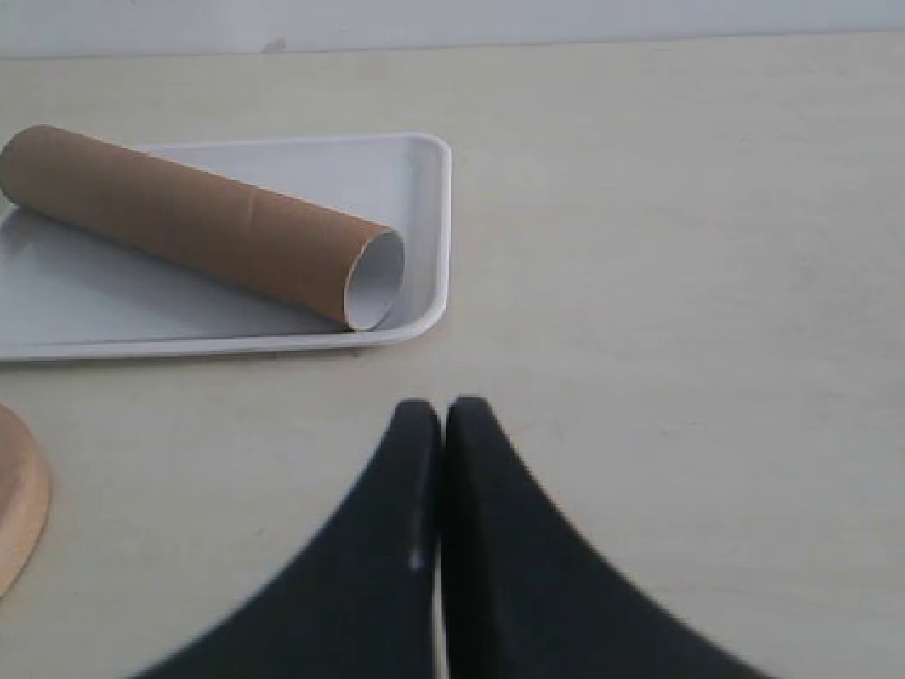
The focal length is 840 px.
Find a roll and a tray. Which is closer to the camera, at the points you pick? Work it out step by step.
Roll: pixel (271, 244), depth ≈ 38.8 cm
Tray: pixel (45, 291), depth ≈ 44.9 cm
Compare the depths: 38.8 < 44.9
Closer to the camera: roll
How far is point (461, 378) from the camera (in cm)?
37.3
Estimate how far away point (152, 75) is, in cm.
69.5
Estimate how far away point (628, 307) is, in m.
0.40
